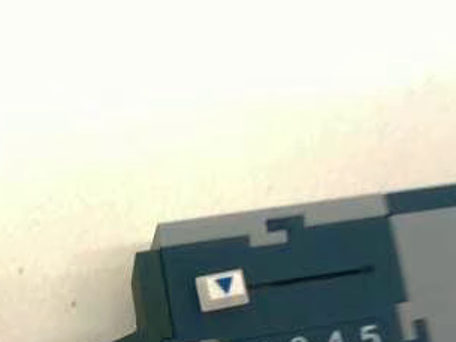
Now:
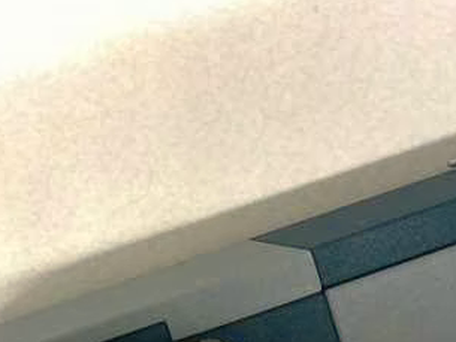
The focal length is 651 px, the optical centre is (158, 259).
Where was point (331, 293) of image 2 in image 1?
[392, 217]
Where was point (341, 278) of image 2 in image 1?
[399, 210]
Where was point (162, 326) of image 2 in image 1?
[300, 217]
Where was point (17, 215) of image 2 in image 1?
[181, 199]
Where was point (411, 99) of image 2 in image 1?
[436, 173]
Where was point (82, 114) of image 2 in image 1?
[232, 146]
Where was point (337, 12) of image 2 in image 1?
[393, 115]
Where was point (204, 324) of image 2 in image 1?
[322, 221]
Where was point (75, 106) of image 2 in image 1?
[228, 141]
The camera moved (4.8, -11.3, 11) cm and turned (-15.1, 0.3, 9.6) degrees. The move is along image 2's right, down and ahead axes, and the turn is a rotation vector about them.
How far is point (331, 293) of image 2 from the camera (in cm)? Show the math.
Same point in image 1: (392, 217)
Lens distortion: small
With the camera's turn undone = (392, 217) rotated by (15.1, -0.3, -9.6) degrees = (377, -3)
Parallax in y = -3 - 293 = -296 px
Pixels from centre = -3 - 259 = -262 px
Depth = (focal length * move down - pixels from centre * move ahead) / parallax = (651 * (-11.3) - (-262) * 11) / (-296) = (-7356.3 - (-2882)) / (-296) = -4474.3 / (-296) = 15.1 cm
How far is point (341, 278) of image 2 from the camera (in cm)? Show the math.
Same point in image 1: (399, 210)
Lens distortion: small
With the camera's turn undone = (399, 210) rotated by (15.1, -0.3, -9.6) degrees = (384, -12)
Parallax in y = -12 - 278 = -290 px
Pixels from centre = -12 - 259 = -271 px
Depth = (focal length * move down - pixels from centre * move ahead) / parallax = (651 * (-11.3) - (-271) * 11) / (-290) = (-7356.3 - (-2981)) / (-290) = -4375.3 / (-290) = 15.1 cm
